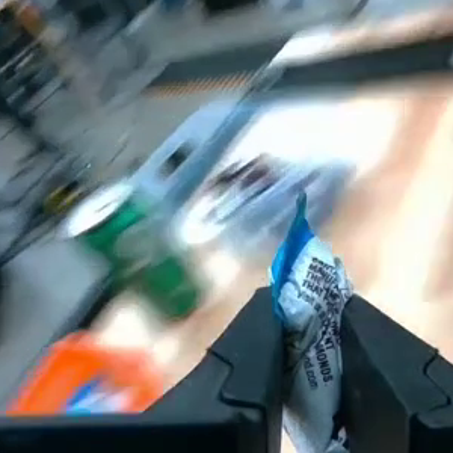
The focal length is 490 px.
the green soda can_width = 5.7 centimeters.
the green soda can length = 12.9 centimeters.
